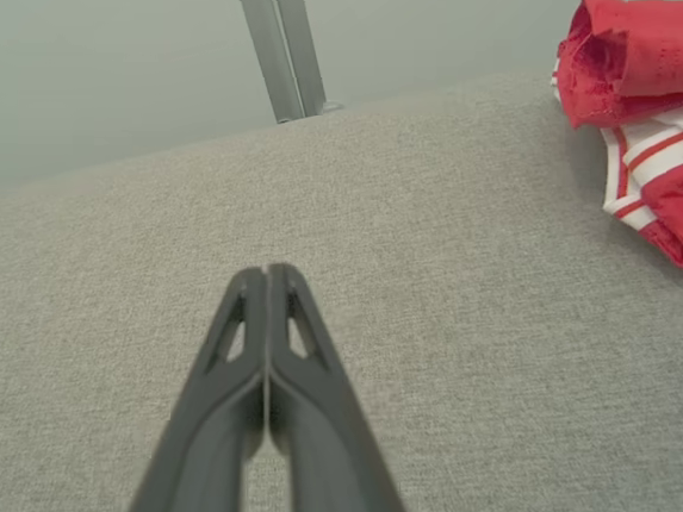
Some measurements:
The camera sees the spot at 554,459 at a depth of 208mm.
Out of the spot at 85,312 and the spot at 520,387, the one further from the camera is the spot at 85,312.
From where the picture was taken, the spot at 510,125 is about 377mm away.
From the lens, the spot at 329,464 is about 69mm away.
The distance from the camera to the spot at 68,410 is 254mm.
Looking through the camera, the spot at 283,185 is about 371mm away.
